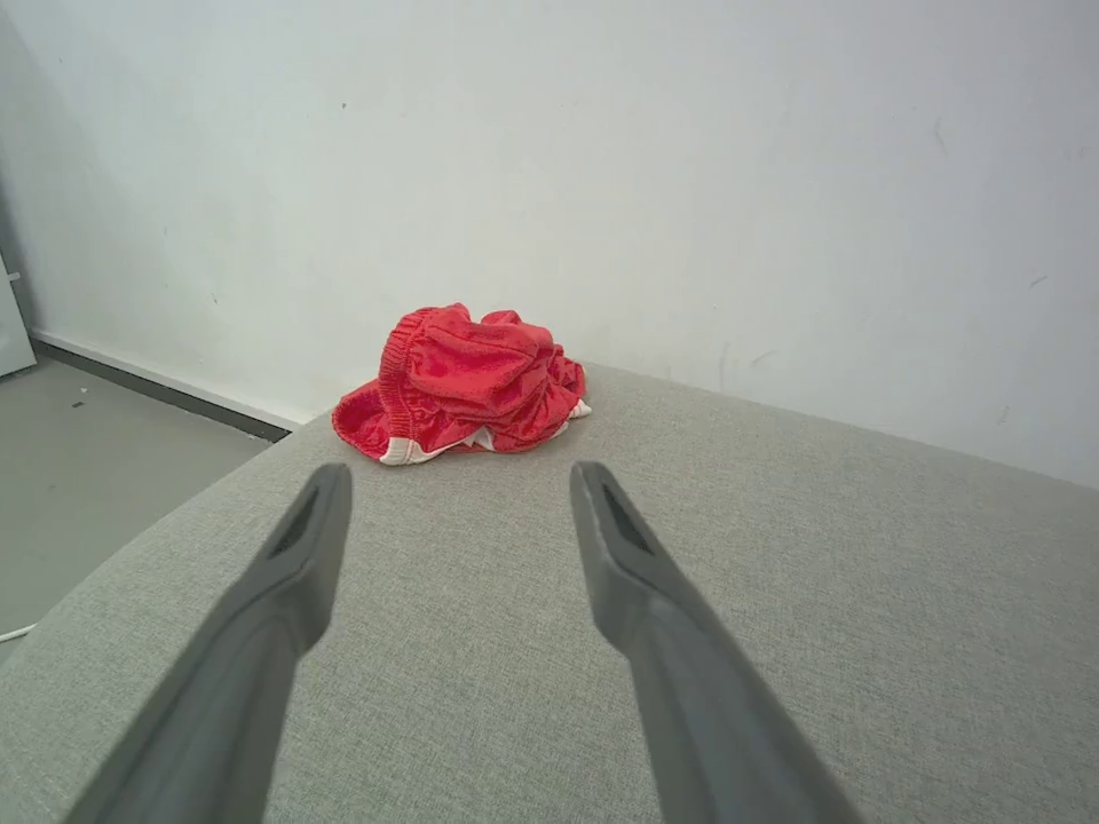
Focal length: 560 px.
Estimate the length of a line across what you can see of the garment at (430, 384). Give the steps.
True span ≈ 18.1 cm
Opposite edges: (348, 394), (581, 366)
Span in pixels = √((581 − 348)² + (394 − 366)²) = 235 px
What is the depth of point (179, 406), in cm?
113.7
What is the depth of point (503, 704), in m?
0.231
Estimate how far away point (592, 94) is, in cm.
57.0
